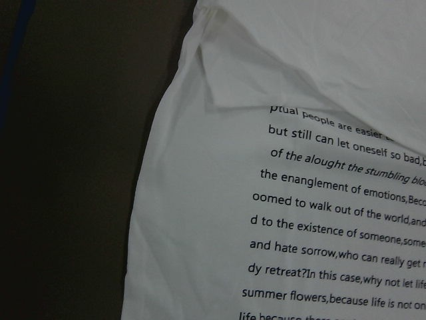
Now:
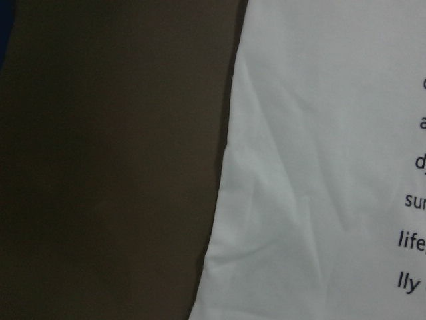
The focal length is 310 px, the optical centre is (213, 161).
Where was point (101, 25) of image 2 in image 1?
[41, 204]
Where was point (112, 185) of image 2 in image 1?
[52, 306]
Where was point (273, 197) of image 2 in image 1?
[158, 301]
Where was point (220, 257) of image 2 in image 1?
out of view
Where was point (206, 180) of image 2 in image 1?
[114, 295]
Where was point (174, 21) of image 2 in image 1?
[89, 198]
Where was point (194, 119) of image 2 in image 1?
[105, 258]
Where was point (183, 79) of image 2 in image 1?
[97, 234]
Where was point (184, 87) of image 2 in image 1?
[97, 238]
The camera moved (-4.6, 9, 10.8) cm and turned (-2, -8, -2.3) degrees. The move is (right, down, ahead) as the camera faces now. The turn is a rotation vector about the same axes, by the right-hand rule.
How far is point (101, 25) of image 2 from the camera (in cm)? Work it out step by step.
In image 1: (41, 204)
Lens distortion: small
Without the rotation = (41, 204) rotated by (2, 8, 2.3) degrees = (93, 185)
Disparity in y = 185 - 25 = 160 px
Pixels from centre = 185 - 161 = 24 px
Depth = (focal length * move down - pixels from centre * move ahead) / disparity = (310 * 9 - 24 * 10.8) / 160 = (2790 - 259.2) / 160 = 2530.8 / 160 = 15.8 cm
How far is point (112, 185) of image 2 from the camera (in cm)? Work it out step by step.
In image 1: (52, 306)
Lens distortion: small
Without the rotation = (52, 306) rotated by (2, 8, 2.3) degrees = (100, 280)
Disparity in y = 280 - 185 = 95 px
Pixels from centre = 280 - 161 = 119 px
Depth = (focal length * move down - pixels from centre * move ahead) / disparity = (310 * 9 - 119 * 10.8) / 95 = (2790 - 1285.2) / 95 = 1504.8 / 95 = 15.8 cm
